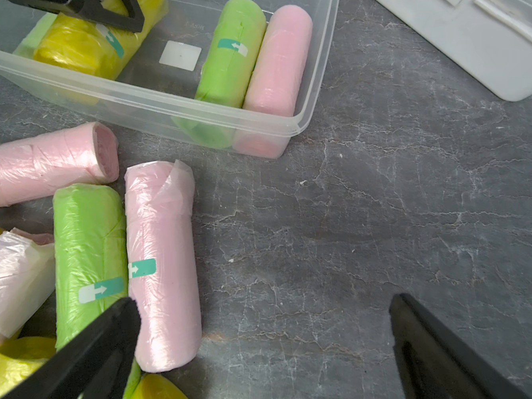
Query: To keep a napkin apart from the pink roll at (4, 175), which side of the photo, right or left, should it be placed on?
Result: Right
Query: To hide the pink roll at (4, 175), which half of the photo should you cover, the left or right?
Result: Left
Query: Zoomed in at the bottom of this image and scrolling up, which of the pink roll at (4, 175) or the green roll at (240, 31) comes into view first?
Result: The pink roll
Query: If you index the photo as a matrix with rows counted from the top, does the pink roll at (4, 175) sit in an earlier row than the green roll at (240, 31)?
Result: No
